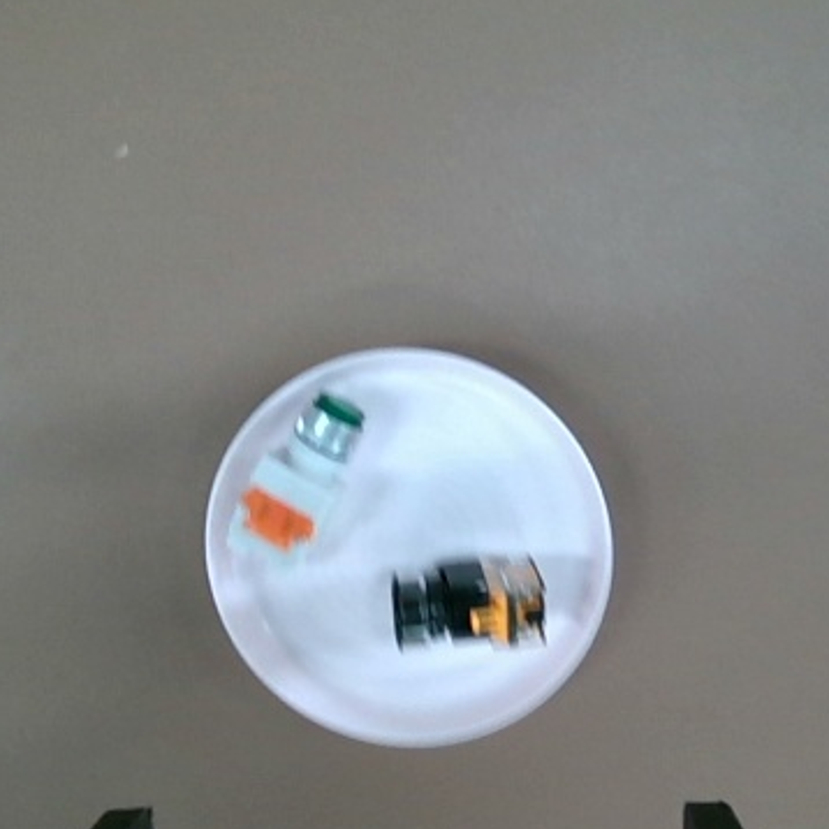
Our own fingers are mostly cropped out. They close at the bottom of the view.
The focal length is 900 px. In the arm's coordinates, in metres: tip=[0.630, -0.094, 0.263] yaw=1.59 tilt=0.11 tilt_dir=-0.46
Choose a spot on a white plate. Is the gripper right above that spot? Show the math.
White plate: pixel (464, 468)
Going straight down, the gripper lands at: (475, 507)
Gap right in the image ≈ -0.006 m
Gap up in the image ≈ 0.018 m
Image right, in the arm's axes = (cos(yaw), sin(yaw)) = (cos(1.59), sin(1.59)) = (-0.019, 1.000)
Image up, in the arm's axes = (-sin(yaw), cos(yaw)) = (-1.000, -0.019)
Move = gap right · image right + gap up · image up = -0.006 · (-0.019, 1.000) + 0.018 · (-1.000, -0.019) = (-0.018, -0.006) m
New position = tip + move = (0.630, -0.094) + (-0.018, -0.006) = (0.612, -0.100) m
Distance to move = √((-0.018)² + (-0.006)²) = 0.019 m
Lined up (within 0.02 m)? 0.019 < 0.02, so yes
